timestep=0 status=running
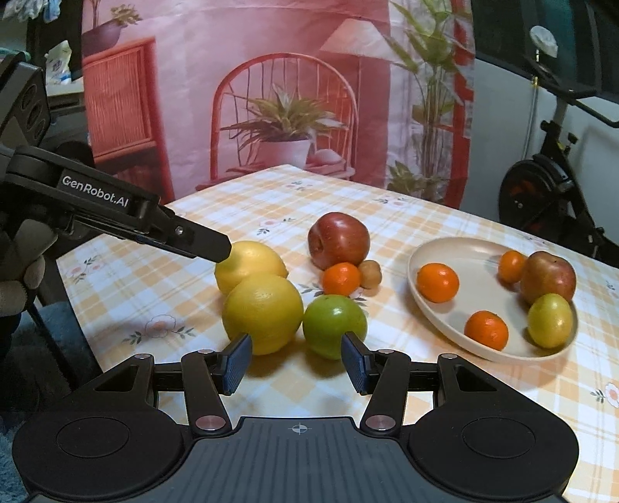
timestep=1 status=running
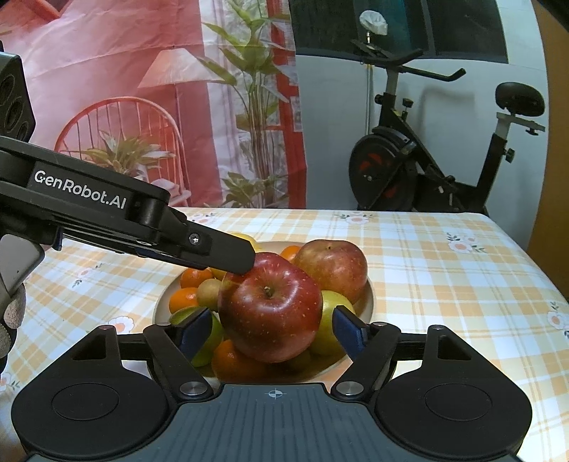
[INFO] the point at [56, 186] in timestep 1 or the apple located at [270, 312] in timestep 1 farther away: The apple located at [270, 312] in timestep 1.
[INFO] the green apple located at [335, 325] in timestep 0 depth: 18 cm.
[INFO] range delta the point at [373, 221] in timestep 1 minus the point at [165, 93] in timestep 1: -24 cm.
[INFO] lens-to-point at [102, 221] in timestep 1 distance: 7 cm.
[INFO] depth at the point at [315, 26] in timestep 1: 120 cm.
